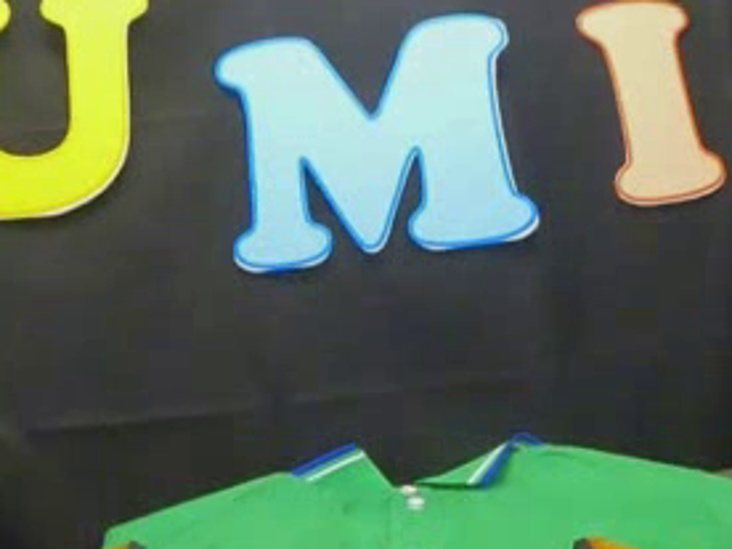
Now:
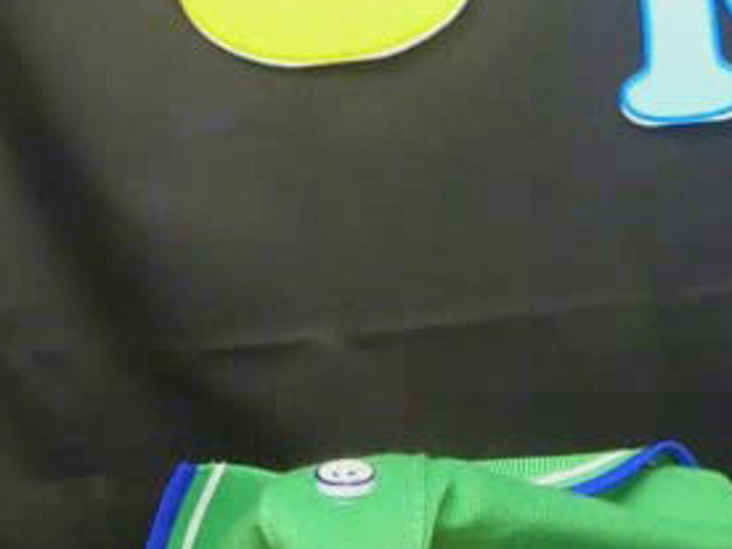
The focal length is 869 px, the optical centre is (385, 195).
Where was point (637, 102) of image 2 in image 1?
[245, 253]
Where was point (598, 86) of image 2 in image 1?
[217, 240]
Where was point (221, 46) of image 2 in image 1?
out of view
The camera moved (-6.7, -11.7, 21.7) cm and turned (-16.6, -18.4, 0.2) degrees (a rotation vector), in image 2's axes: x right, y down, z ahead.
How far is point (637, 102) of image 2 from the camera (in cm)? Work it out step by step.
In image 1: (245, 253)
Lens distortion: too large to triangulate
Depth by eye ≈ 73.9 cm
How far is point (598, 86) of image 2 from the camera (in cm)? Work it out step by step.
In image 1: (217, 240)
Lens distortion: too large to triangulate
Depth by eye ≈ 74.4 cm
